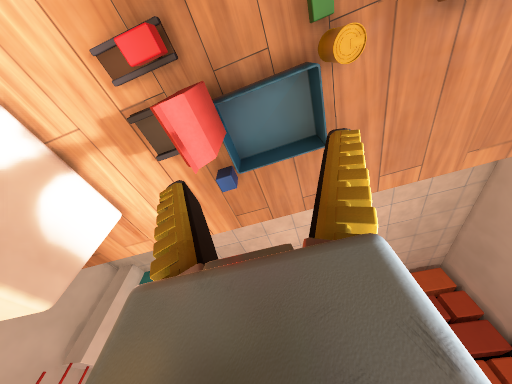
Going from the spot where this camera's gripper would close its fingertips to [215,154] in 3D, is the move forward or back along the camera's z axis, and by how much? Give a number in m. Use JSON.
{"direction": "forward", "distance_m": 0.180}

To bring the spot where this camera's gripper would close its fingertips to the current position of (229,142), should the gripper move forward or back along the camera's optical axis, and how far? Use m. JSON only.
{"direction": "forward", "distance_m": 0.335}

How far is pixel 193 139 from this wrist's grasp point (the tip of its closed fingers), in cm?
19.2

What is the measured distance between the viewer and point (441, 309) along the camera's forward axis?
239.7 cm

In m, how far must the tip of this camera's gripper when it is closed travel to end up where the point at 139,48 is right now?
0.38

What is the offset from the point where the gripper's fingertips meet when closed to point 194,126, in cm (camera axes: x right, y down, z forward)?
(-9.6, -8.7, 14.4)

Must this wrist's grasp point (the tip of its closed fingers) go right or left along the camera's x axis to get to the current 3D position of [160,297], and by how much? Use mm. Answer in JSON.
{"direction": "left", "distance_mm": 28}

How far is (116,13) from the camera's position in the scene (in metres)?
0.35

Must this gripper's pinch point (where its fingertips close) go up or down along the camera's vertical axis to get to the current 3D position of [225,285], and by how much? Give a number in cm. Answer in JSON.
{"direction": "down", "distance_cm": 4.0}

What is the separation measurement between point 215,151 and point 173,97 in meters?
0.10

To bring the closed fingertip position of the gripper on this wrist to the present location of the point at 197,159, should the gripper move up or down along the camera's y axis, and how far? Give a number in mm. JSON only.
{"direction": "up", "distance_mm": 39}

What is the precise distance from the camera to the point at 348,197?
7.2cm

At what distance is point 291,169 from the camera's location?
57.8 centimetres

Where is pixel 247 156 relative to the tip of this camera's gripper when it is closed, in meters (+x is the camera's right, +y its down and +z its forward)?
(-0.025, -0.091, 0.399)

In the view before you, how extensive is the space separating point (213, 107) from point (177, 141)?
0.15 metres

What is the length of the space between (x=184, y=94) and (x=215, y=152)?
0.10 meters

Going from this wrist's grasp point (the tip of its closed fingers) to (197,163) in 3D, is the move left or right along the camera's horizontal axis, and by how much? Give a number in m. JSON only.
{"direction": "left", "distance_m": 0.098}

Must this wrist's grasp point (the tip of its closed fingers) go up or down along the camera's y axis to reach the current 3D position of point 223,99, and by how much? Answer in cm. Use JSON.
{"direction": "up", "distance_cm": 18.0}

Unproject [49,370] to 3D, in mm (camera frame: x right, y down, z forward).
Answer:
(-1948, 1684, 1710)

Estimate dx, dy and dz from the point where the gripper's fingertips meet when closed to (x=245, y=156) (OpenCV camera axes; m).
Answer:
(-0.031, -0.091, 0.399)
